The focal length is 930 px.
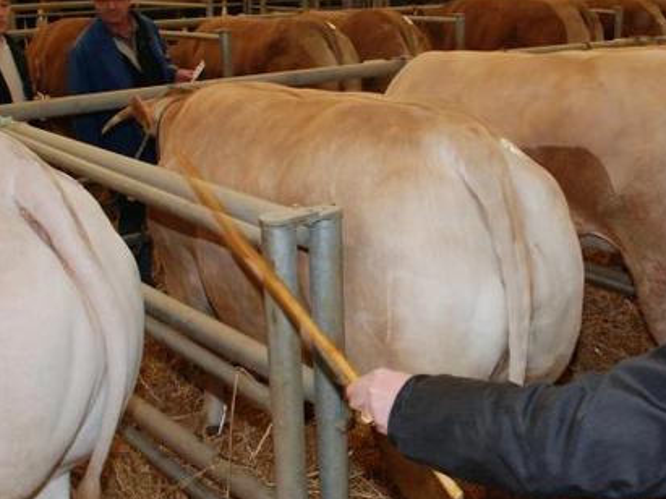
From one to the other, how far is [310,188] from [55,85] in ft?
22.5

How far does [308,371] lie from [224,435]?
1.97 metres

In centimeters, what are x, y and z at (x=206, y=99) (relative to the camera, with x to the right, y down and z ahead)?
(-47, -56, 359)

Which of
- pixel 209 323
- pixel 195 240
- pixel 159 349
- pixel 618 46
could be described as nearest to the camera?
pixel 209 323

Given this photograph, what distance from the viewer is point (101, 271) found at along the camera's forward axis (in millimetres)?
2130

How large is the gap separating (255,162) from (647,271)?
174 centimetres

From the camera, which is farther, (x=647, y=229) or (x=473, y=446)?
(x=647, y=229)

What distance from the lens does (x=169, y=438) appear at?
2873mm

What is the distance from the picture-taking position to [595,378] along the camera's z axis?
4.33 feet

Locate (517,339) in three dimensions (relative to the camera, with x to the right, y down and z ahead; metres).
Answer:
(0.48, 0.23, 2.39)

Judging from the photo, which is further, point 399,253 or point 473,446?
point 399,253

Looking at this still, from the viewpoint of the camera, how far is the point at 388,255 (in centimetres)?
243

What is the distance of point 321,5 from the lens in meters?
18.1

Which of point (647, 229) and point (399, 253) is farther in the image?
point (647, 229)

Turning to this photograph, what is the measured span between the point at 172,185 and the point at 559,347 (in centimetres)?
117

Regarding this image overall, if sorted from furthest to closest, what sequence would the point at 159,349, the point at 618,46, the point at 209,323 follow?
the point at 618,46 > the point at 159,349 > the point at 209,323

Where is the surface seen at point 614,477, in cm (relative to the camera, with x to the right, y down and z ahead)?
(39, 32, 126)

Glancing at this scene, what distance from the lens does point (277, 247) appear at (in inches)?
77.7

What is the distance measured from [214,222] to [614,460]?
1190mm

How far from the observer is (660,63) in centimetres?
375

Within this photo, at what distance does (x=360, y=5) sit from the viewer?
603 inches

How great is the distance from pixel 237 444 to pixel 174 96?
1.45 metres

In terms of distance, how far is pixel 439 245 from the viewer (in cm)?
240
